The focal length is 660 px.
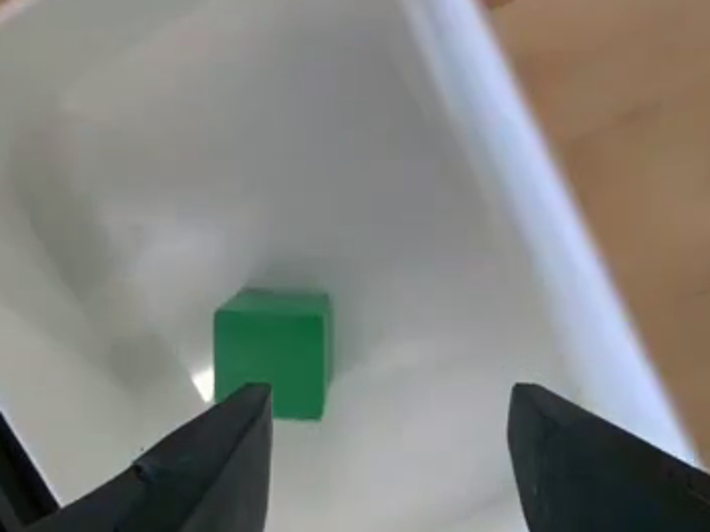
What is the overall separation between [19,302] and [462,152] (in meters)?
0.135

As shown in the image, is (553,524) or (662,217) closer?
(553,524)

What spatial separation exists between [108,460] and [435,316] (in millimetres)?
105

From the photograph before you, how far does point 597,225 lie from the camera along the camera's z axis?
0.664 ft

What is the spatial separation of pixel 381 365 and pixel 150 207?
0.088 m

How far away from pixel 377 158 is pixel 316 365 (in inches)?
2.59

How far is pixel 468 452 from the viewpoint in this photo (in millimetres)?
212

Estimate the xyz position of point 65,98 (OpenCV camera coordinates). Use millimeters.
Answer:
(-88, -51, 199)

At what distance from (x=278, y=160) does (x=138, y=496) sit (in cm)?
14.7

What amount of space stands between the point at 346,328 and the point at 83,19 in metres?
0.113

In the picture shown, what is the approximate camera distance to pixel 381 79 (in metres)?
0.198

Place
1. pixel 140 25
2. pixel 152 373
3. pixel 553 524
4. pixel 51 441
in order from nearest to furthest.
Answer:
pixel 553 524
pixel 51 441
pixel 140 25
pixel 152 373

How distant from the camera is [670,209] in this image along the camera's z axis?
20.1 centimetres

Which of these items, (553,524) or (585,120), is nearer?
(553,524)

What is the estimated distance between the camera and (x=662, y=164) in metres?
0.200

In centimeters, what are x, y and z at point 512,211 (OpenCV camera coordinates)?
(4.8, -1.6, 20.1)

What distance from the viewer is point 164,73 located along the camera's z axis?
0.199 m

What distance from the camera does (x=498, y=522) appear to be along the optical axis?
0.688 ft

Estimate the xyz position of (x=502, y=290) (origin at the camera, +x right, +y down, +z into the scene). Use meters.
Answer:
(0.046, 0.008, 0.204)

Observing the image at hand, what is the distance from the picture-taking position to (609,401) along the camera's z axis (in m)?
0.201

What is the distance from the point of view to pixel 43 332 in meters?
0.183

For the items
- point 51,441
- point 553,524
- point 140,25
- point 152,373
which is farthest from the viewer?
point 152,373
